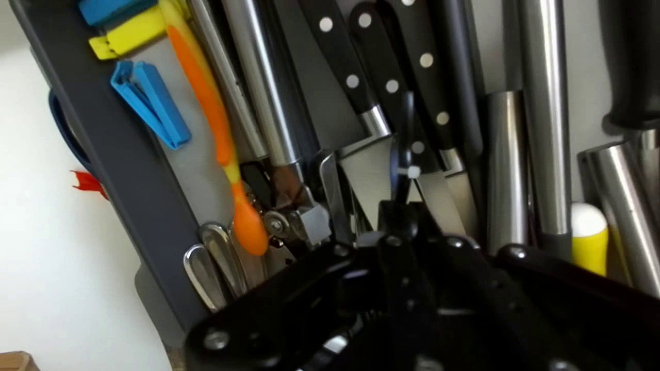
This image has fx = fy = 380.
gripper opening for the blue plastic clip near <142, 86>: 0.024 meters
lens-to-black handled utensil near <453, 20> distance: 0.190 meters
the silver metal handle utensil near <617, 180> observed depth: 0.211 meters
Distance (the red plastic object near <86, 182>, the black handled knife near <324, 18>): 0.237 meters
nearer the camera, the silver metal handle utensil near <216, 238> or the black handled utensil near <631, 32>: The black handled utensil
